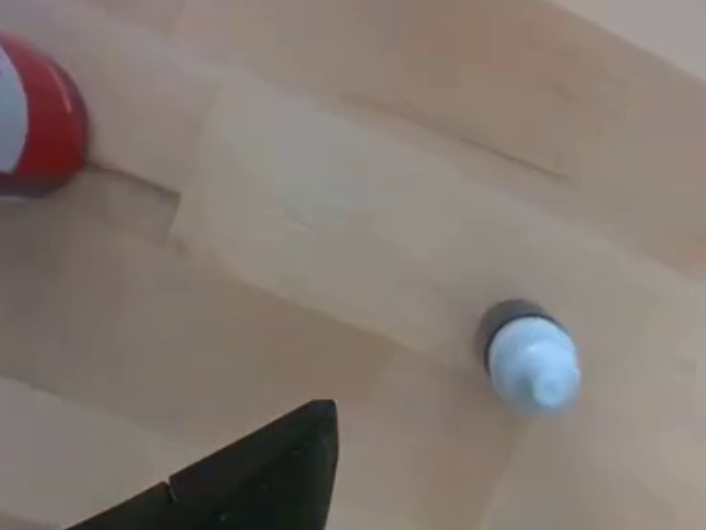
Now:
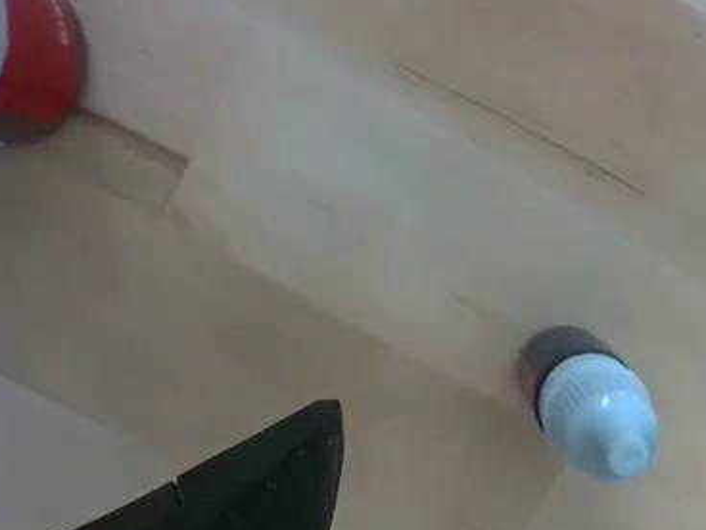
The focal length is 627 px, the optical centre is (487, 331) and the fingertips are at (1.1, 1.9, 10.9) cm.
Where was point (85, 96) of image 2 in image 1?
[90, 153]
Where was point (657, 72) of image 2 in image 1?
[569, 79]
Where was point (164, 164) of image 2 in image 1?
[160, 200]
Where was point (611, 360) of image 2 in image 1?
[545, 321]
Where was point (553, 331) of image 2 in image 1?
[504, 303]
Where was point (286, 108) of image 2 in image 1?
[258, 142]
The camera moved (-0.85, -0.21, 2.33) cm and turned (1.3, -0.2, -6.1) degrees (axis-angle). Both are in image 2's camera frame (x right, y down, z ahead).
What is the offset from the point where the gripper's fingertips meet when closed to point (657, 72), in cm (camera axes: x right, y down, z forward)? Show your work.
Match in image 1: (569, 79)
Lens distortion: small
Corrected for the turn = (569, 79) rotated by (-1.3, 0.2, 6.1) degrees = (596, 105)
Parallax in x = 596 - 657 = -61 px
Pixels from centre = 596 - 487 = 109 px
Depth = (focal length × move right - pixels from centre × move ahead) / parallax = (627 × (-0.85) - 109 × 2.33) / (-61) = (-532.95 - 253.97) / (-61) = -786.92 / (-61) = 12.9 cm
Right of the camera = (x - centre x) × depth / focal length = (657 - 487) × 12.9 / 627 = 3.5 cm
Down from the camera = (y - centre y) × depth / focal length = (72 - 331) × 12.9 / 627 = -5.3 cm
From the fingertips = (right, down, depth) - fingertips = (3.5, -5.3, 12.9) - (1.1, 1.9, 10.9) = (2.4, -7.2, 2.0) cm
Would closing now pinch that exact spot? no
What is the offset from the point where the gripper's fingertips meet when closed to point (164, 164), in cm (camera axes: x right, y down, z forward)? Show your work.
Match in image 1: (160, 200)
Lens distortion: small
Corrected for the turn = (160, 200) rotated by (-1.3, 0.2, 6.1) degrees = (179, 181)
Parallax in y = 181 - 164 = 17 px
Pixels from centre = 181 - 331 = -150 px
Depth = (focal length × move down - pixels from centre × move ahead) / parallax = (627 × (-0.21) - (-150) × 2.33) / 17 = (-131.67 - (-349.5)) / 17 = 217.83 / 17 = 12.8 cm
Right of the camera = (x - centre x) × depth / focal length = (164 - 487) × 12.8 / 627 = -6.6 cm
Down from the camera = (y - centre y) × depth / focal length = (164 - 331) × 12.8 / 627 = -3.4 cm
From the fingertips = (right, down, depth) - fingertips = (-6.6, -3.4, 12.8) - (1.1, 1.9, 10.9) = (-7.7, -5.3, 1.9) cm
Would closing now pinch that exact spot? no
